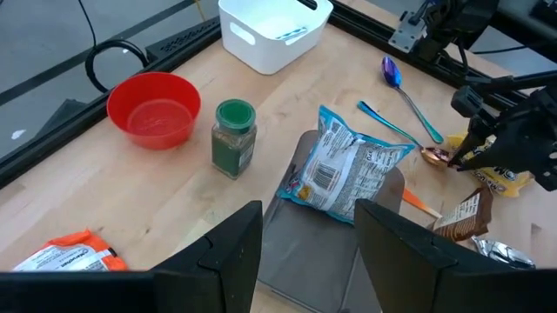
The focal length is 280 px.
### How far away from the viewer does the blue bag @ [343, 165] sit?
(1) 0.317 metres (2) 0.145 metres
1

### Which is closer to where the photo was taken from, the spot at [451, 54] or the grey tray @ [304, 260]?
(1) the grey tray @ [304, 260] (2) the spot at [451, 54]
1

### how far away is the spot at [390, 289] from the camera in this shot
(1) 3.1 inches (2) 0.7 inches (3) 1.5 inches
1

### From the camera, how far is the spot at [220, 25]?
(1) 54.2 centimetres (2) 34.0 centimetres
1

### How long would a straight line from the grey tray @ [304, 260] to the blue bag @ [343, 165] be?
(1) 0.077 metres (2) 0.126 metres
2

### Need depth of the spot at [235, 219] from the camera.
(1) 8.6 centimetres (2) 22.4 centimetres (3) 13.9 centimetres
1

